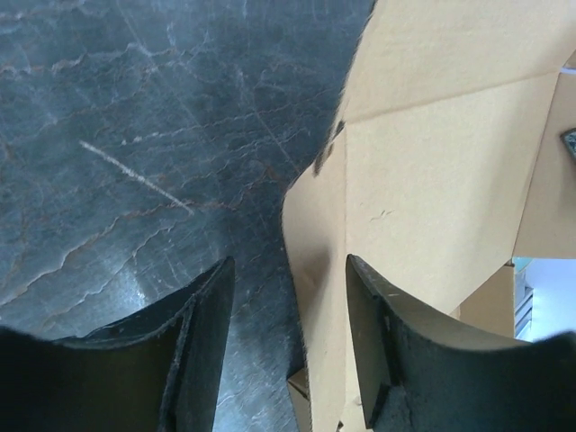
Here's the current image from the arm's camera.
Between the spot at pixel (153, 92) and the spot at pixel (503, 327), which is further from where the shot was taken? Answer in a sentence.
Of the spot at pixel (503, 327) and the spot at pixel (153, 92), the one with the larger depth is the spot at pixel (503, 327).
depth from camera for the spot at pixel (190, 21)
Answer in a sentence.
The range from the camera to the spot at pixel (190, 21) is 194 millimeters.
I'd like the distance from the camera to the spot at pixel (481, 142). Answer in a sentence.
From where the picture was taken, the spot at pixel (481, 142) is about 228 millimeters away.
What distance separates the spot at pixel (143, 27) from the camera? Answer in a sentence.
The camera sees the spot at pixel (143, 27) at a depth of 178 millimeters.
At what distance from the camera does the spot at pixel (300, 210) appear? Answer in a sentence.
Seen from the camera, the spot at pixel (300, 210) lies at a depth of 111 millimeters.
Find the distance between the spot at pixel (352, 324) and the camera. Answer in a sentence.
The spot at pixel (352, 324) is at a depth of 125 millimeters.
